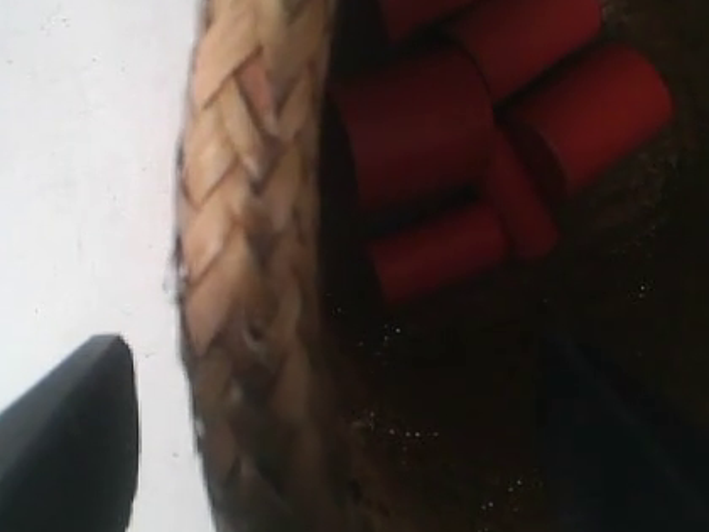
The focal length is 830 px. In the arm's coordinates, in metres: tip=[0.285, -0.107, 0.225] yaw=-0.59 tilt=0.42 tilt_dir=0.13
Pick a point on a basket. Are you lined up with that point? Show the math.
Basket: pixel (686, 272)
Spot straight below the gripper: (154, 211)
Gap right in the image ~ 0.196 m
Gap up in the image ~ -0.023 m
Image right, in the arm's axes = (cos(yaw), sin(yaw)) = (cos(-0.59), sin(-0.59)) = (0.831, -0.556)
Image up, in the arm's axes = (-sin(yaw), cos(yaw)) = (0.556, 0.831)
Move = gap right * image right + gap up * image up = 0.196 * (0.831, -0.556) + (-0.023) * (0.556, 0.831) = (0.150, -0.128) m
Goal = tip + move = (0.285, -0.107) + (0.150, -0.128) = (0.435, -0.235) m
Length of the move = sqrt(0.150**2 + (-0.128)**2) = 0.197 m
Lined up (within 0.02 m)? 0.197 >= 0.02, so no
